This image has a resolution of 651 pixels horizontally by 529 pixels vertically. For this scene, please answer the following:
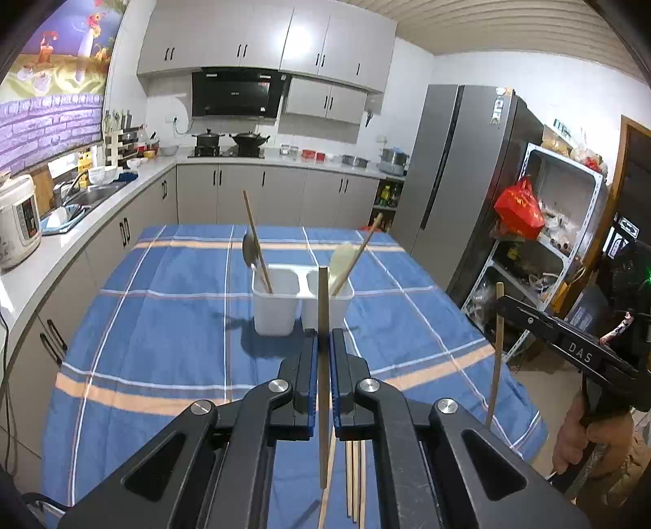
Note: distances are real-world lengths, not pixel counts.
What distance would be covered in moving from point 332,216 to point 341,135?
3.256ft

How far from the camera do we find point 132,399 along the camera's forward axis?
23.2 centimetres

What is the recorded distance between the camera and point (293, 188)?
2237 mm

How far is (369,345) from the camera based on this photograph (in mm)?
422

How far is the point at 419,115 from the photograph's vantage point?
8.536 ft

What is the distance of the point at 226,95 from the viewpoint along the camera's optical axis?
181.8 cm

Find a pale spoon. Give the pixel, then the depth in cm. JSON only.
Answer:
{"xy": [339, 260], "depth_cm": 42.0}

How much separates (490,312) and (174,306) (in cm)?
194.7

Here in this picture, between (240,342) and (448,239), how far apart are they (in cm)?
164.8

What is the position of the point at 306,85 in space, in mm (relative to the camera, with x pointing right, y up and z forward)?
(-169, 1775, 1901)

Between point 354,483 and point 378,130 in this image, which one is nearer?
point 354,483

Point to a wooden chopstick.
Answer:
[323,309]

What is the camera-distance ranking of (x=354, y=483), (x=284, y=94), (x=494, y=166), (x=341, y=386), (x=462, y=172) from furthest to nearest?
(x=284, y=94) > (x=462, y=172) > (x=494, y=166) > (x=354, y=483) > (x=341, y=386)

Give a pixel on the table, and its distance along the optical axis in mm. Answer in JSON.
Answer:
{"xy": [162, 325], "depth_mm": 355}

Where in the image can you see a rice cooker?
(16, 219)

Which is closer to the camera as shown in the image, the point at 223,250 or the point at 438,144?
the point at 223,250

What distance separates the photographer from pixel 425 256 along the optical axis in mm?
1871

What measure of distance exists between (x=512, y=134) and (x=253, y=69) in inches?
85.48

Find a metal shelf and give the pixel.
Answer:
(587, 214)

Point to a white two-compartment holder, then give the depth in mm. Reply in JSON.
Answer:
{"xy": [281, 305], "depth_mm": 360}

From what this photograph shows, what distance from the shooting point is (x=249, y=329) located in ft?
1.316

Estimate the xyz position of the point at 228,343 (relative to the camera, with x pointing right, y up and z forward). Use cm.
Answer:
(-15.3, -11.4, 36.6)

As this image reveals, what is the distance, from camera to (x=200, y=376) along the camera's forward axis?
30.2cm
